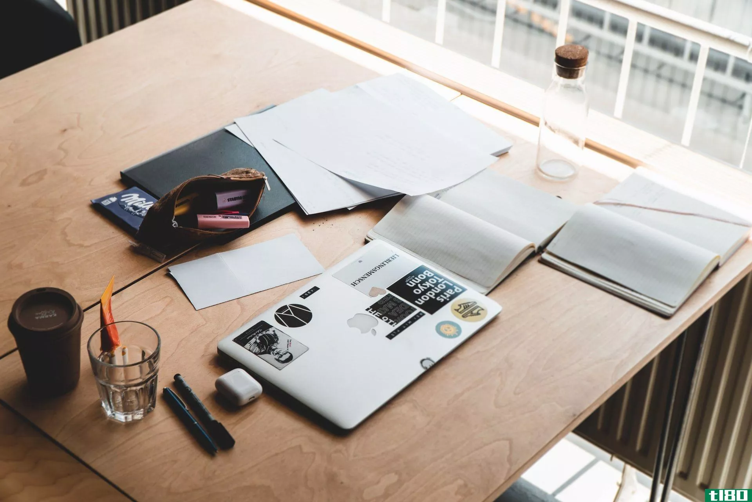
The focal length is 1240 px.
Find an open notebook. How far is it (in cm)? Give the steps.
Position in the image: (475, 226)
Edges: (367, 237), (573, 213)
Span in the image = √((573 − 367)² + (237 − 213)²) = 207 px
True span ≈ 29.4 cm
Distance from the camera = focal length × true span / span in the image = 1240 × 29.4 / 207 = 176.1 cm
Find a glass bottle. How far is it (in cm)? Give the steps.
Position in the image: (564, 117)
Edges: (556, 180), (573, 44)
Span in the image = √((573 − 556)² + (180 − 44)²) = 137 px
True span ≈ 20.8 cm
Distance from the camera = focal length × true span / span in the image = 1240 × 20.8 / 137 = 188.3 cm
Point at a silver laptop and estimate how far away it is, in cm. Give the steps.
Position in the image: (359, 333)
Edges: (244, 366), (481, 294)
Span in the image = √((481 − 244)² + (366 − 294)²) = 248 px
True span ≈ 31.8 cm
Distance from the camera = focal length × true span / span in the image = 1240 × 31.8 / 248 = 159.0 cm
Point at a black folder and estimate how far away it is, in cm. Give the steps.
Position in the image: (210, 163)
Edges: (120, 171), (289, 190)
Span in the image = √((289 − 120)² + (190 − 171)²) = 170 px
True span ≈ 25.7 cm
Distance from the camera = focal length × true span / span in the image = 1240 × 25.7 / 170 = 187.5 cm
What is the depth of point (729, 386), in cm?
224.3
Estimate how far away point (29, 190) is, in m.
1.84
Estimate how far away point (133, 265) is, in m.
1.71
